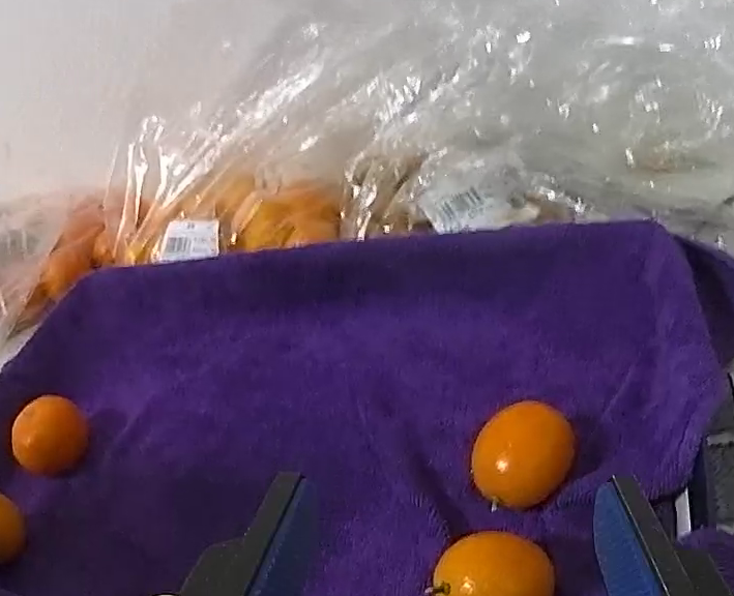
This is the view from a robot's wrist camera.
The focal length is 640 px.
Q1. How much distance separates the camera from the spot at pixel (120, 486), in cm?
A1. 26.0cm

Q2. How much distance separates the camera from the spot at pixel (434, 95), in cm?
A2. 34.9cm

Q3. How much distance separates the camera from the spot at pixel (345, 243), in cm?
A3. 30.7cm

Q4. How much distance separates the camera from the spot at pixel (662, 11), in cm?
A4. 26.4cm

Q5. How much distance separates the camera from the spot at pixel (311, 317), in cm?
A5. 31.6cm

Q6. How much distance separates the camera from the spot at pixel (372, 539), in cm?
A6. 20.5cm

